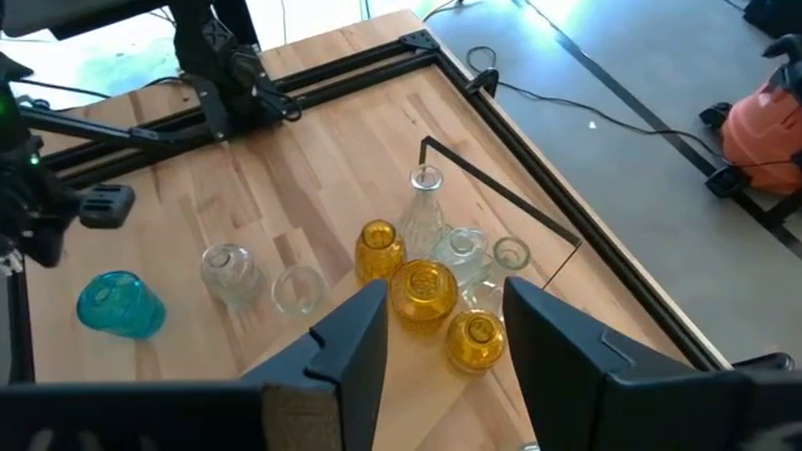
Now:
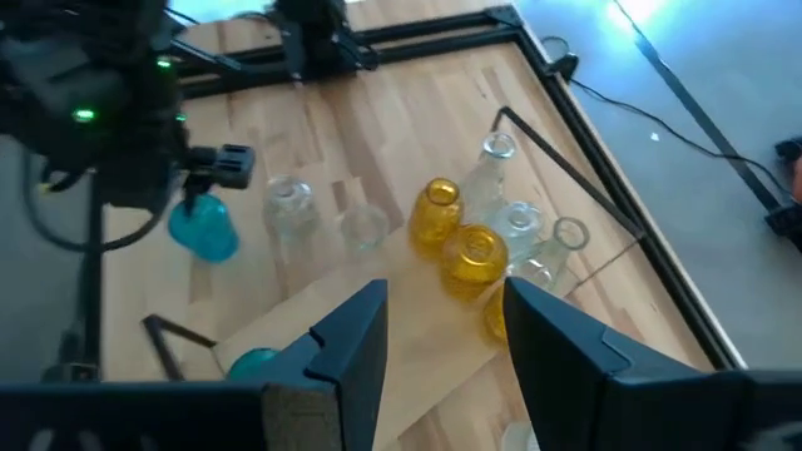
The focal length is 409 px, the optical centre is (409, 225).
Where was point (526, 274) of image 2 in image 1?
[483, 296]
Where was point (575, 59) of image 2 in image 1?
[495, 72]
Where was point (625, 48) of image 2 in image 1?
[550, 47]
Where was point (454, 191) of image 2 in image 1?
[390, 230]
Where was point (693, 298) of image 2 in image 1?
[648, 286]
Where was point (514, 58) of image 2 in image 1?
[437, 80]
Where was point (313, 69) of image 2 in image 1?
[236, 124]
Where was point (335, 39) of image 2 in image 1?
[254, 92]
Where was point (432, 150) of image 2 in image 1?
[371, 186]
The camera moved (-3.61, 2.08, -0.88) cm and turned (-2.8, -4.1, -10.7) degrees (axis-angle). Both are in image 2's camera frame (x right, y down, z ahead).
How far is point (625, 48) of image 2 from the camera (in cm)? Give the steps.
Same point in image 1: (550, 47)
Lens distortion: small
With the camera's turn undone = (550, 47) rotated by (2.8, 4.1, 10.7) degrees = (622, 51)
Disparity in x = 622 - 625 = -3 px, too small to triangulate
Depth by eye: about 210.3 cm
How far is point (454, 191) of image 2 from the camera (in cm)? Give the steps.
Same point in image 1: (390, 230)
Lens distortion: small
With the camera's turn undone = (390, 230) rotated by (2.8, 4.1, 10.7) degrees = (420, 209)
Disparity in x = 420 - 454 = -34 px
Pixels from centre = 420 - 409 = 11 px
Depth = (focal length * move right - pixels from centre * move ahead) / disparity = (409 * (-3.61) - 11 * (-0.88)) / (-34) = (-1476.49 - (-9.68)) / (-34) = -1466.81 / (-34) = 43.1 cm
